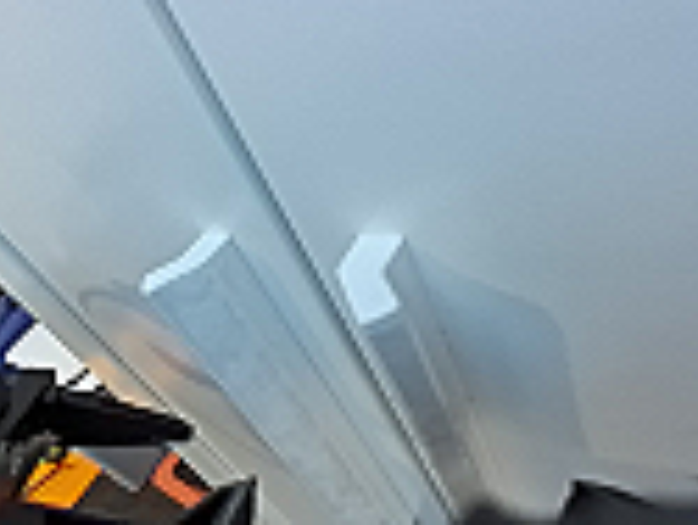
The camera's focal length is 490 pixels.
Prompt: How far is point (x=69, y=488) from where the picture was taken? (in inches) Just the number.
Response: 61.4

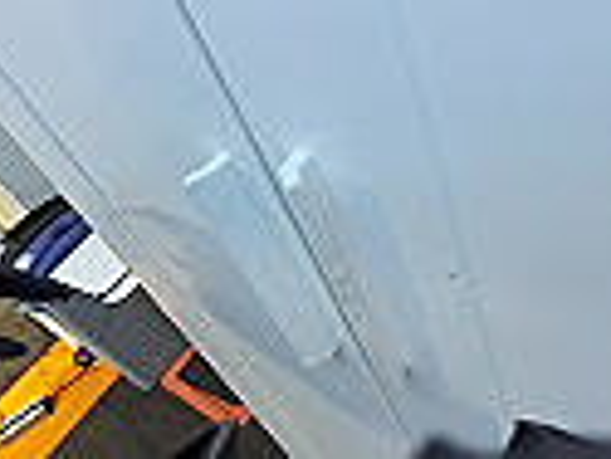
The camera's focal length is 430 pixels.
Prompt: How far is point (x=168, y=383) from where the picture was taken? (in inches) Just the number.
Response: 62.7

